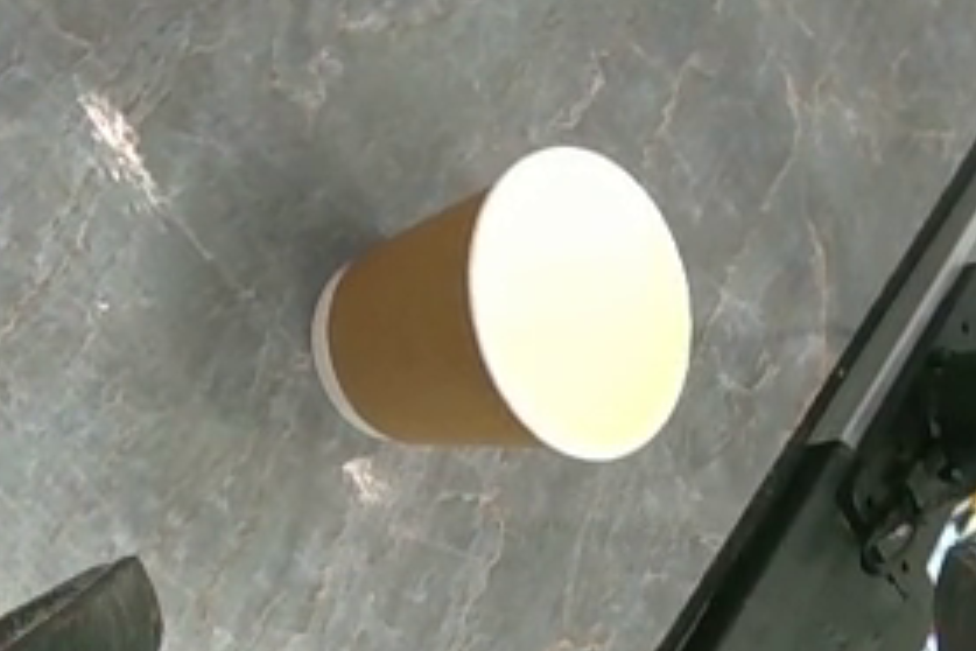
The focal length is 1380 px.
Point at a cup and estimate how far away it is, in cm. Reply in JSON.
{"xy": [522, 320], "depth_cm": 36.7}
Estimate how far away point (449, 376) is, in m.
0.374
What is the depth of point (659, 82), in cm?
57.3
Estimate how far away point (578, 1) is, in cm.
54.1
